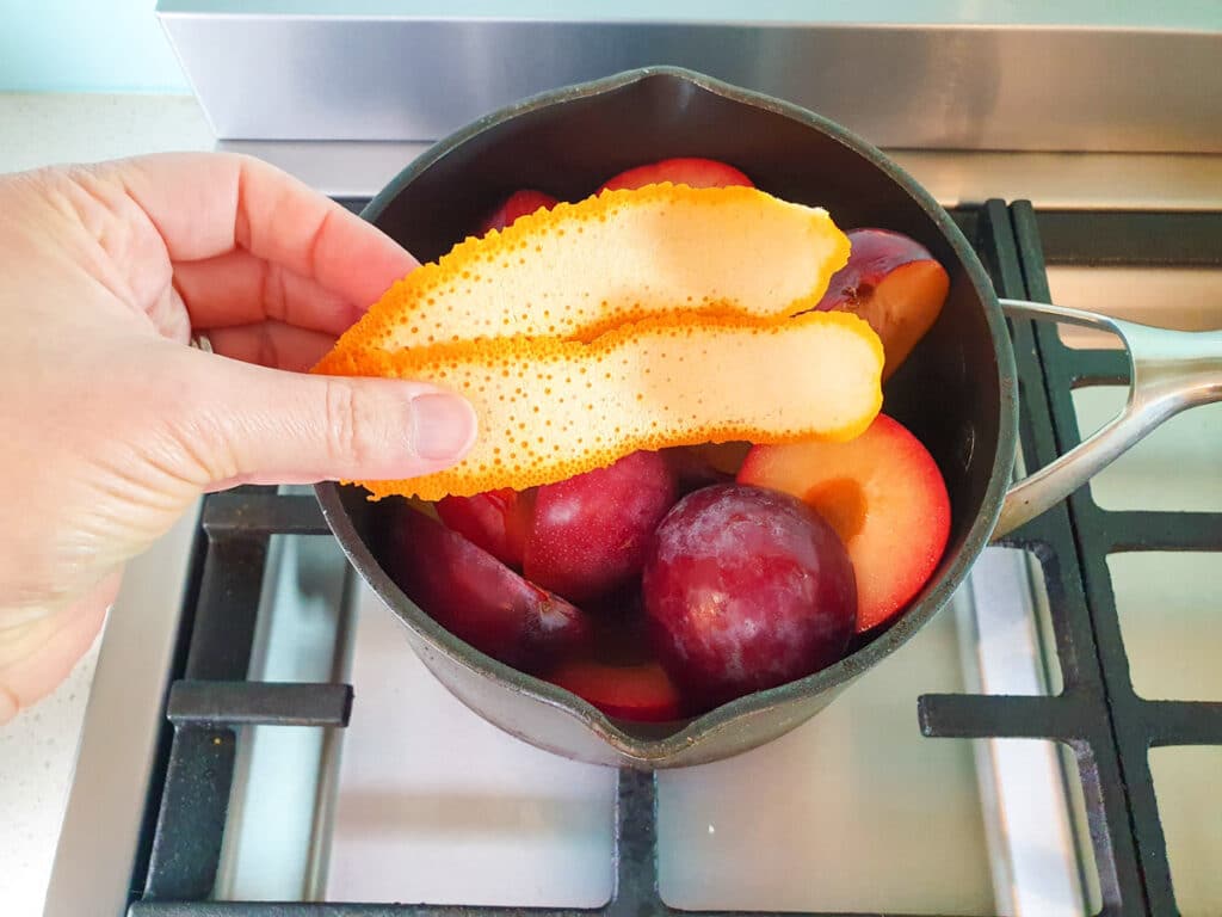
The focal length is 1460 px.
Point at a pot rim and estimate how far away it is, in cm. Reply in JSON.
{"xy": [760, 697], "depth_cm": 33.0}
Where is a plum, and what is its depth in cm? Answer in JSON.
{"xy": [747, 592], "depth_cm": 37.0}
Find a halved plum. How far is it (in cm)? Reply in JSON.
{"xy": [868, 508], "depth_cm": 39.7}
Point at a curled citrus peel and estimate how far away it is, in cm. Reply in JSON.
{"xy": [639, 391], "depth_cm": 36.0}
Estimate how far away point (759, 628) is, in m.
0.368
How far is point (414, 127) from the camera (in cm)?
53.2
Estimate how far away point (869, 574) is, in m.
0.393
